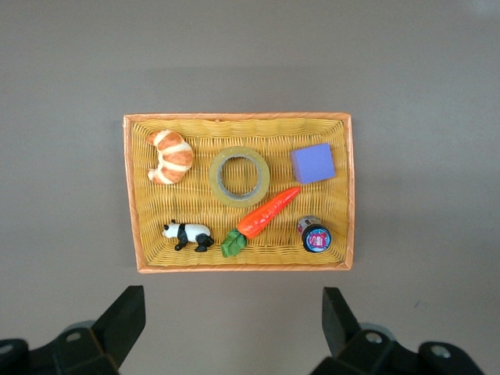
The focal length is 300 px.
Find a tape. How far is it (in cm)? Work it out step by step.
Location: (242, 201)
Edge pixels: (208, 176), (269, 176)
Apparent size = 269 - 208 = 61 px
Actual size ≈ 10.9 cm
Distance = focal length × actual size / apparent size = 300 × 10.9 / 61 = 53.6 cm
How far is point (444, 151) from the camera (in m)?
0.596
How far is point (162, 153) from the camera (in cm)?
54.2
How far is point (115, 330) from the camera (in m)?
0.119
